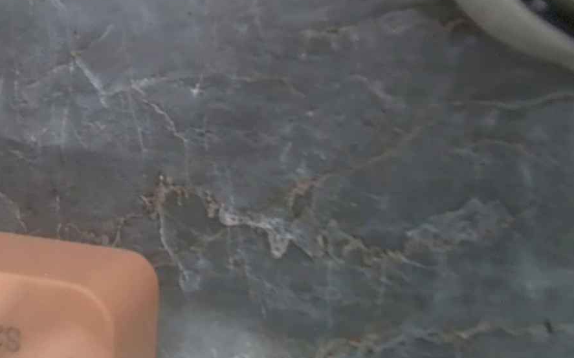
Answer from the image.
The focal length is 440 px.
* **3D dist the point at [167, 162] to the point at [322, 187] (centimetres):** 3.9
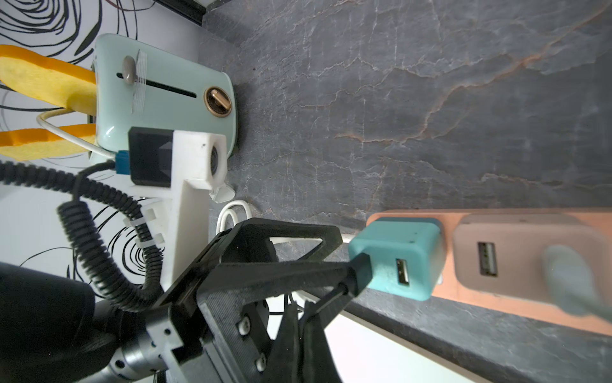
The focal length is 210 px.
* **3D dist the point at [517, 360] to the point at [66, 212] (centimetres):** 25.3
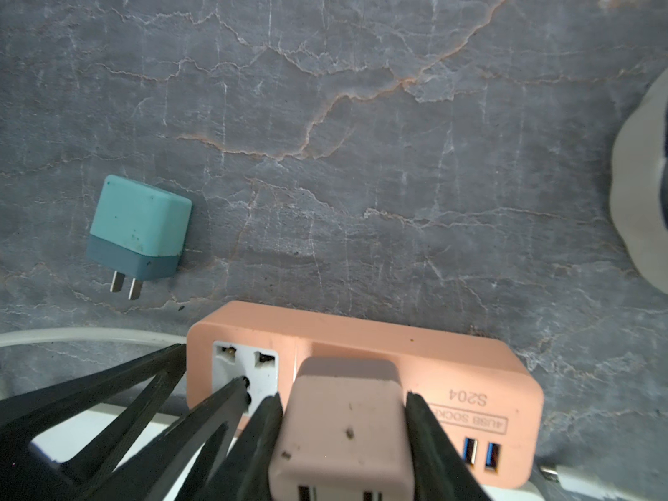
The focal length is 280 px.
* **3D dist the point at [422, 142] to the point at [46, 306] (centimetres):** 26.3
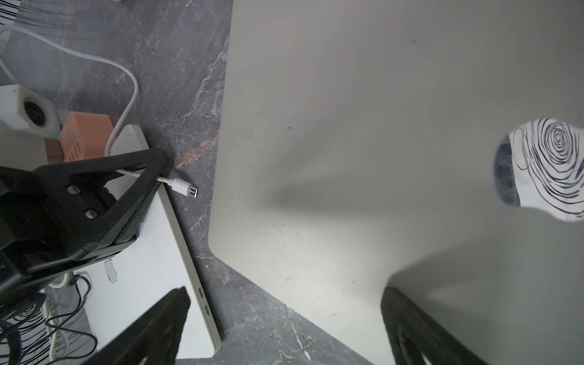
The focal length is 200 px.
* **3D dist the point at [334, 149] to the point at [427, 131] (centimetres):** 3.8
